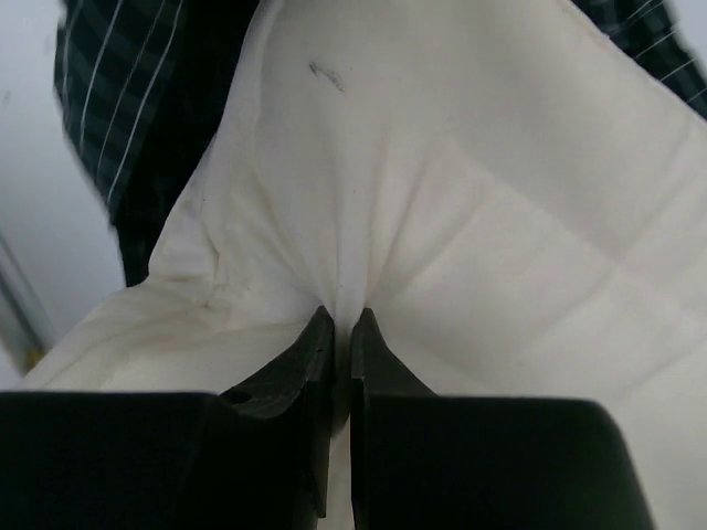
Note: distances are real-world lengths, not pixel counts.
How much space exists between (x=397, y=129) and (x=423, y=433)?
145mm

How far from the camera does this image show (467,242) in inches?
6.65

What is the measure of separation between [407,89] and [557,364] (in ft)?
0.424

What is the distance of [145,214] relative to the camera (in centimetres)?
18.1

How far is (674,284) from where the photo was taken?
18.5 centimetres

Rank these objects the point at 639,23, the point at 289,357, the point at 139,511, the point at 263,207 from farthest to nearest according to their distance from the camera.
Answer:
1. the point at 639,23
2. the point at 263,207
3. the point at 289,357
4. the point at 139,511

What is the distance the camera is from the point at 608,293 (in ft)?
0.599

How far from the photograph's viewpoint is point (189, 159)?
177 millimetres

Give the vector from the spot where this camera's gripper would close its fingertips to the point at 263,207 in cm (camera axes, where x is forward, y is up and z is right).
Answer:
(0.4, 3.8, -2.9)

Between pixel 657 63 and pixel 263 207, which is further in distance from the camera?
pixel 657 63

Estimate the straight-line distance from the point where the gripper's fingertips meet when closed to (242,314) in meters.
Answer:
0.038

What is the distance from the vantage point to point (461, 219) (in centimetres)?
16.8

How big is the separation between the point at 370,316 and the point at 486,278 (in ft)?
0.204

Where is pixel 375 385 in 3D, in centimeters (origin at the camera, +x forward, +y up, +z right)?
(8.1, -2.3, 0.2)

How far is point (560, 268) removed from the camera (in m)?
0.180

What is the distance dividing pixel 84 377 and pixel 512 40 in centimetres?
19.8

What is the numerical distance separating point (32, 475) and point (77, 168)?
286 mm

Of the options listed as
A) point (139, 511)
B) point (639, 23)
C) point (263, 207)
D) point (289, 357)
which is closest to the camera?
point (139, 511)

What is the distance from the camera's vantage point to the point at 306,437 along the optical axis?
0.064m

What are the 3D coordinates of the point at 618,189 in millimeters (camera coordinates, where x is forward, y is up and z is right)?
(180, 30, 107)

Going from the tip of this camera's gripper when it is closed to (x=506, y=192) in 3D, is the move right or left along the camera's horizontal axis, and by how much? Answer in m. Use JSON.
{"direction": "right", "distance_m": 0.063}

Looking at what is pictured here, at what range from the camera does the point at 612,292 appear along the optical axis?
0.183 m

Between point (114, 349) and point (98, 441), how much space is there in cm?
13.6

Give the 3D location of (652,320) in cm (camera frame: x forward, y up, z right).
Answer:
(18.5, -2.5, 12.5)

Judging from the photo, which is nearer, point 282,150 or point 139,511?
point 139,511

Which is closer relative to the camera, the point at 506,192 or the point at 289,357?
the point at 289,357

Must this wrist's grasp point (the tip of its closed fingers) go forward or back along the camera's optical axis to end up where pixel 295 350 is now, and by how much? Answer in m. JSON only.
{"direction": "back", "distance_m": 0.046}
